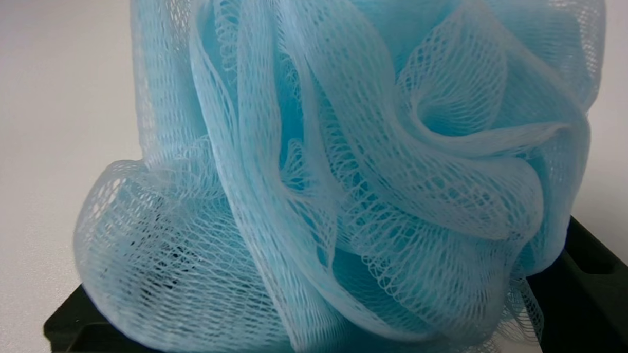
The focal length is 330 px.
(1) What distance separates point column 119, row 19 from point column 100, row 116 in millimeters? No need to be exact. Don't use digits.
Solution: Sixty-two millimetres.
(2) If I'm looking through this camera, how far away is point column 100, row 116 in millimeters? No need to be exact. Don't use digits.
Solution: One hundred eighty-seven millimetres.
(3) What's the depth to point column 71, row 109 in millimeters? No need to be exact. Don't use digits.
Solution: One hundred ninety millimetres.
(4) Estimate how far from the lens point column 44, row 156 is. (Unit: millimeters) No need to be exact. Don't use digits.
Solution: One hundred eighty-three millimetres.
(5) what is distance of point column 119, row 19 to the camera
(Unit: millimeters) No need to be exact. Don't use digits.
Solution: Two hundred two millimetres.
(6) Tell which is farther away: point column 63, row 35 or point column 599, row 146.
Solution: Point column 63, row 35.
